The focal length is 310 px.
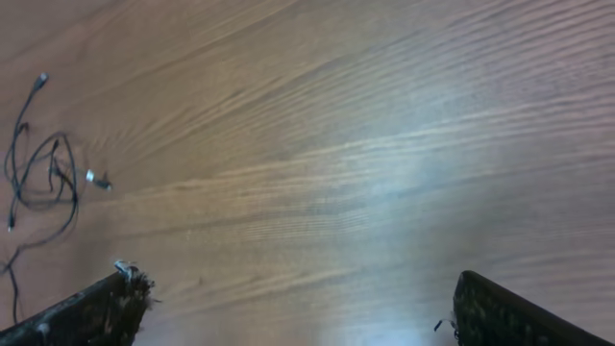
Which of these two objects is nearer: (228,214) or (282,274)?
(282,274)

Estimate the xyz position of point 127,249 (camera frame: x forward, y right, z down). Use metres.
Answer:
(0.562, -0.322, 0.142)

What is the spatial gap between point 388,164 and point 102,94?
557 mm

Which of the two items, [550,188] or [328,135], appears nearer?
[550,188]

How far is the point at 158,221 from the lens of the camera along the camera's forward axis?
1.761 ft

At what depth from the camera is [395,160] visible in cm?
39.2

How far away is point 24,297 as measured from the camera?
26.54 inches

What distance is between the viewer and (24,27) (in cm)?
70.4

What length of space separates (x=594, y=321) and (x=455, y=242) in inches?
5.71

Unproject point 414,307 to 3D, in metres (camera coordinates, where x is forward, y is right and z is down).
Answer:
(0.379, 0.134, 0.166)

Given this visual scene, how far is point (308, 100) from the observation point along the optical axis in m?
0.44

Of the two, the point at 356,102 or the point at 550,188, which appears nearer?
the point at 550,188

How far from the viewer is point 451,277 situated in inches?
14.36

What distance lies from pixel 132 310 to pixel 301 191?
35.6cm

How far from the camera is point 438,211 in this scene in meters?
0.37

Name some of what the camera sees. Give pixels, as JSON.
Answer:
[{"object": "cables", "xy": [53, 164]}]

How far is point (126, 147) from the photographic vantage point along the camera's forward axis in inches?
22.46

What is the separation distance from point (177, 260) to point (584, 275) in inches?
21.29
